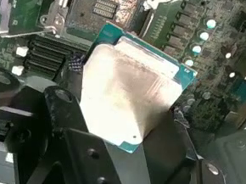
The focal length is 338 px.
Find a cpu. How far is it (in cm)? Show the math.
Location: (125, 90)
Edges: (82, 66), (163, 112)
Size in pixels = sqrt((163 - 82)^2 + (112 - 66)^2) = 93 px
True size ≈ 4.1 cm
Distance = focal length * true size / size in pixels = 338 * 4.1 / 93 = 14.9 cm
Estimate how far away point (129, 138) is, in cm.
15.8
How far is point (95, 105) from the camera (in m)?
0.148
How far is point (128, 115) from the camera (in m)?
0.151
